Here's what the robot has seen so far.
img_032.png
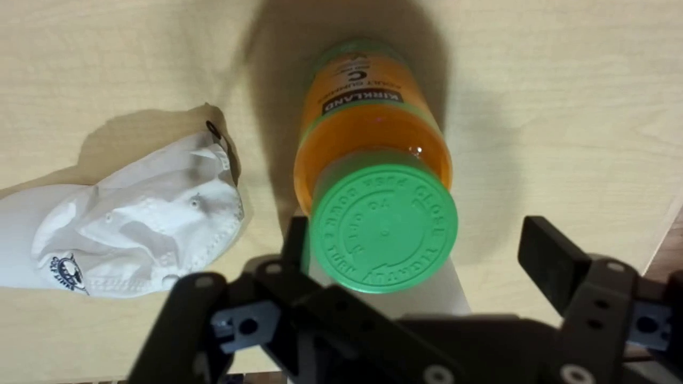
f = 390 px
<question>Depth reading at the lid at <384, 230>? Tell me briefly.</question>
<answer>The camera is 0.190 metres from the lid at <384, 230>.</answer>
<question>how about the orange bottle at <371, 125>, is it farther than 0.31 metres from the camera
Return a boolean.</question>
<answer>false</answer>
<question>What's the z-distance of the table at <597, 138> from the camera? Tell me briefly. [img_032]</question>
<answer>I'd say 0.366 metres.</answer>
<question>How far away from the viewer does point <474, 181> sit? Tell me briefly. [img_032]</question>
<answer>The depth is 0.389 metres.</answer>
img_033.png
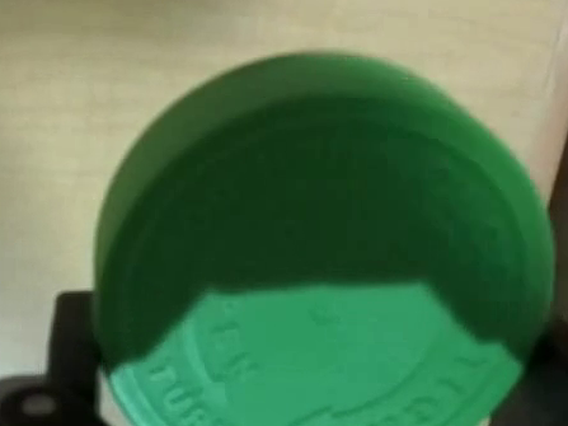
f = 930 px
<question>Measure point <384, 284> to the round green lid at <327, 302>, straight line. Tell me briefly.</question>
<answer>About 0.009 metres apart.</answer>
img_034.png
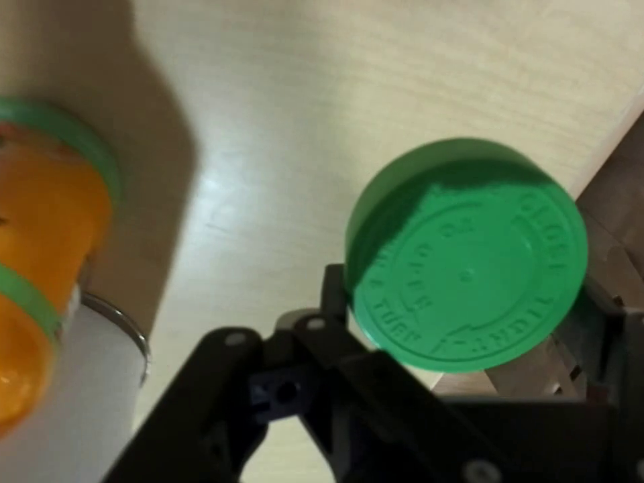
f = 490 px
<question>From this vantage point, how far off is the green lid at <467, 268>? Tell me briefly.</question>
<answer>Its depth is about 0.138 metres.</answer>
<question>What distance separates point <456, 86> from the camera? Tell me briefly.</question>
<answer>Looks like 0.295 metres.</answer>
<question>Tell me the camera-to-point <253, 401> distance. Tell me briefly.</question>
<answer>Its depth is about 0.114 metres.</answer>
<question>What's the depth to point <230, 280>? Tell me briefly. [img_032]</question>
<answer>Its depth is about 0.467 metres.</answer>
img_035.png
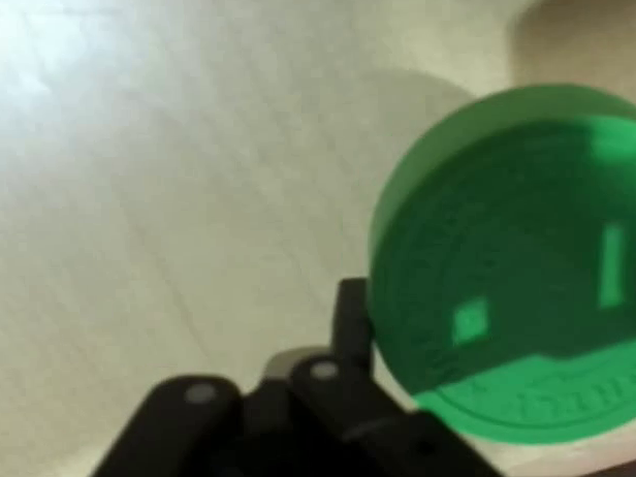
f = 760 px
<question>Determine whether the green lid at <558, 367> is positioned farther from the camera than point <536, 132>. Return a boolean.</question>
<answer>true</answer>
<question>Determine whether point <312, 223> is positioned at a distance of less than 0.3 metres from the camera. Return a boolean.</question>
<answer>true</answer>
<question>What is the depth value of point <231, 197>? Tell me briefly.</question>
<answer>It's 0.226 metres away.</answer>
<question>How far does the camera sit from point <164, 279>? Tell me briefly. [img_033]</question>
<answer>0.136 metres, roughly.</answer>
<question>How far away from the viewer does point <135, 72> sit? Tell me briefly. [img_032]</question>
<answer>It's roughly 0.331 metres from the lens.</answer>
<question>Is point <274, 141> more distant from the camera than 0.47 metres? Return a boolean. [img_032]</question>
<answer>false</answer>
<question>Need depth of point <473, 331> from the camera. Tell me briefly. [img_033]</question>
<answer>Point <473, 331> sits about 0.151 metres away.</answer>
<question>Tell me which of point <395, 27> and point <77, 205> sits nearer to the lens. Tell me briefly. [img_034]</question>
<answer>Point <77, 205>, it seems.</answer>
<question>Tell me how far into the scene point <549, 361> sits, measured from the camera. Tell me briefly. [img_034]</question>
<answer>Close to 0.417 metres.</answer>
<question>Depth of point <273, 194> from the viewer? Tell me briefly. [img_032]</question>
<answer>Around 0.402 metres.</answer>
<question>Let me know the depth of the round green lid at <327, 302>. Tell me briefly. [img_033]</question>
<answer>I'd estimate 0.144 metres.</answer>
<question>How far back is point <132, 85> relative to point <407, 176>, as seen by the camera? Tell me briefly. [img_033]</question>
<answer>Approximately 0.232 metres.</answer>
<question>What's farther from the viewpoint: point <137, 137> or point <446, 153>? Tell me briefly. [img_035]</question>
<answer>Point <137, 137> is the more distant one.</answer>
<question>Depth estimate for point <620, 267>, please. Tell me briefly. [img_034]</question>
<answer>The depth is 0.336 metres.</answer>
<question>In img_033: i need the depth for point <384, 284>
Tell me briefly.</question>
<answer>It's about 0.145 metres away.</answer>
